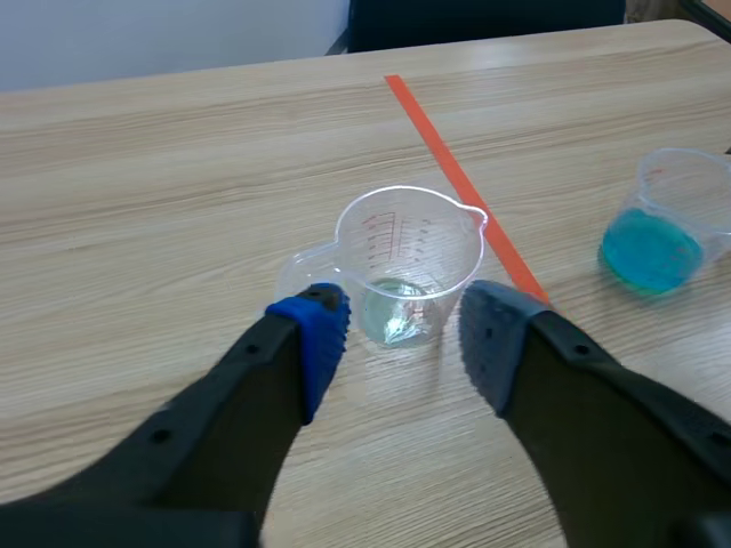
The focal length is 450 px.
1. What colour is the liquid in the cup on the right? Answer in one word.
Blue
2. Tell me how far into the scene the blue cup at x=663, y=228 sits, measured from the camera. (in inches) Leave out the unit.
13.0
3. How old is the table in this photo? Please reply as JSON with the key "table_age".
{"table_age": "can't tell from the photo"}
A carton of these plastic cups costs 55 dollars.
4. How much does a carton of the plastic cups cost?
55 dollars
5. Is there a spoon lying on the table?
No, there is no spoon on the table.
